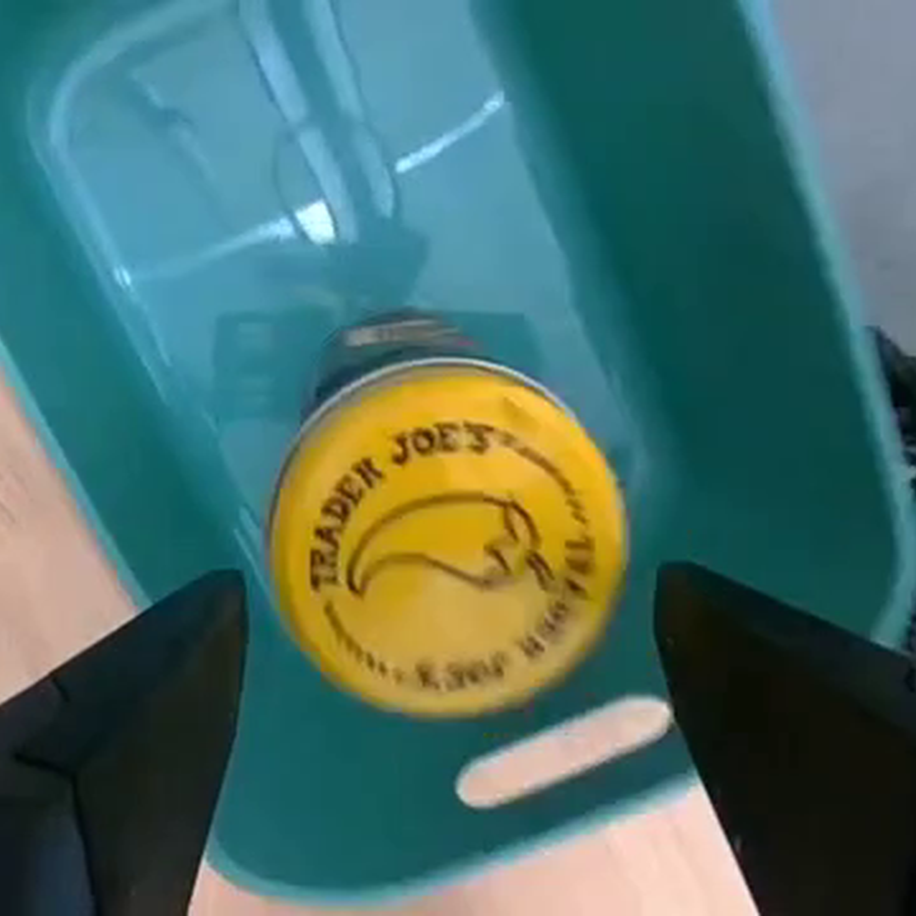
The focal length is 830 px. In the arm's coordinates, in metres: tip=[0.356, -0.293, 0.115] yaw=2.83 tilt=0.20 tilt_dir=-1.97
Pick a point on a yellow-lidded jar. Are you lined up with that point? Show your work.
Yellow-lidded jar: pixel (444, 561)
Going straight down, the gripper lands at: (447, 602)
Error right in the image: about -0.001 m
Error up in the image: about 0.006 m
Image right, in the arm's axes = (cos(yaw), sin(yaw)) = (cos(2.83), sin(2.83)) = (-0.952, 0.307)
Image up, in the arm's axes = (-sin(yaw), cos(yaw)) = (-0.307, -0.952)
Move = error right * image right + error up * image up = -0.001 * (-0.952, 0.307) + 0.006 * (-0.307, -0.952) = (-0.001, -0.006) m
Target = tip + move = (0.356, -0.293) + (-0.001, -0.006) = (0.355, -0.299) m
Length of the move = sqrt((-0.001)^2 + (-0.006)^2) = 0.006 m
Lined up (within 0.02 m)? 0.006 < 0.02, so yes
